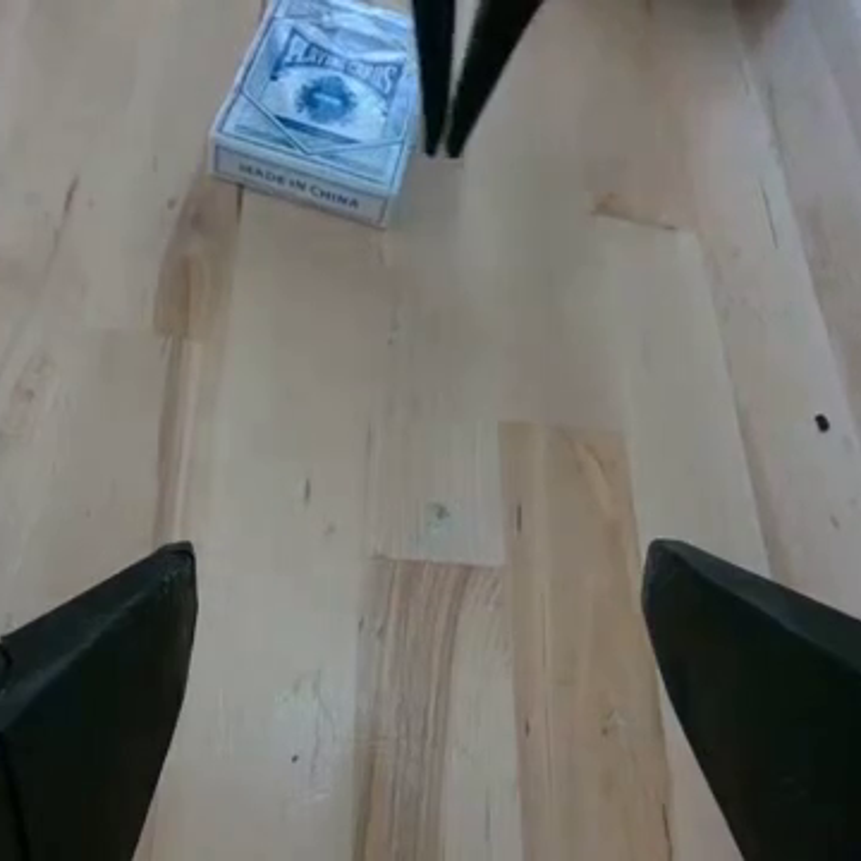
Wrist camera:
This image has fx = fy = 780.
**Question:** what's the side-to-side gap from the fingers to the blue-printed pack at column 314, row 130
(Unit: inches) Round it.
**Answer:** 1 in to the left.

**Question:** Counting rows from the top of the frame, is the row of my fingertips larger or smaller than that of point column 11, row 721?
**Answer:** Smaller.

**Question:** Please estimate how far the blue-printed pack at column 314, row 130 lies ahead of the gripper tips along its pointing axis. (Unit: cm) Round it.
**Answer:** Roughly 18 cm.

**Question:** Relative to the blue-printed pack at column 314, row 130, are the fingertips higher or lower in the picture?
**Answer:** Lower.

